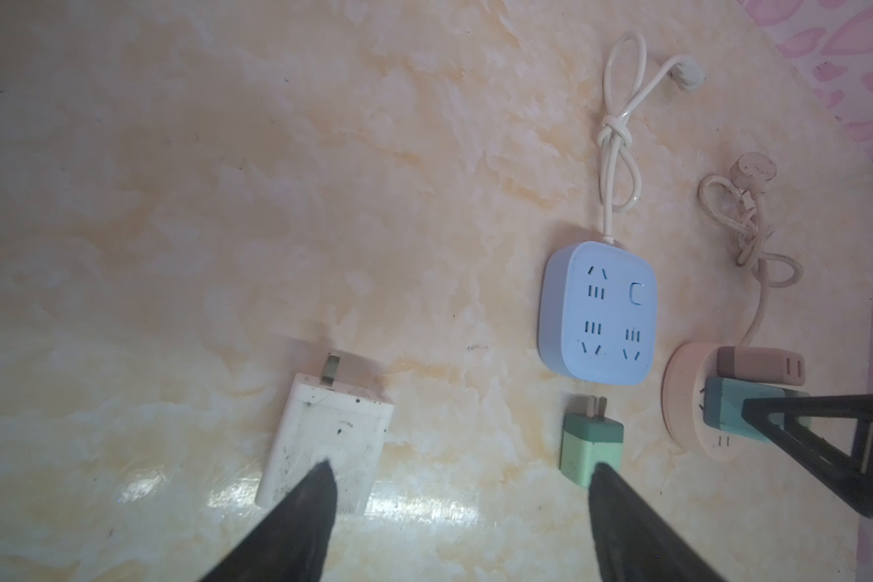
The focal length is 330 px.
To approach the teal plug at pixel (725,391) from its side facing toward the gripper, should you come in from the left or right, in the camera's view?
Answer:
left
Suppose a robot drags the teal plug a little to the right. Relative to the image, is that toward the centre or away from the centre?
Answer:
away from the centre
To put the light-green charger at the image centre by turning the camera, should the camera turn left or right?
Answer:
right
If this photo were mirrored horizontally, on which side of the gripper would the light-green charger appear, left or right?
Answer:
left
